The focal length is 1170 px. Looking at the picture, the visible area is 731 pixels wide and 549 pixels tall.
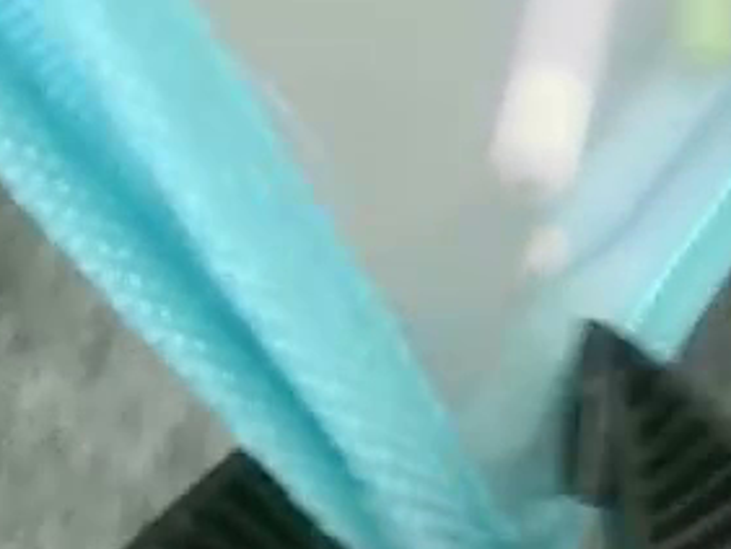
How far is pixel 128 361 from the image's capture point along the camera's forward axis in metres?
0.209

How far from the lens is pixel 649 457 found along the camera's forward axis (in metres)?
0.111

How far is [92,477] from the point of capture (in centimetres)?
20.9

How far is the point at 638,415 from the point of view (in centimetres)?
11.6

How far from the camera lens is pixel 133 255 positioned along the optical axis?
92 mm
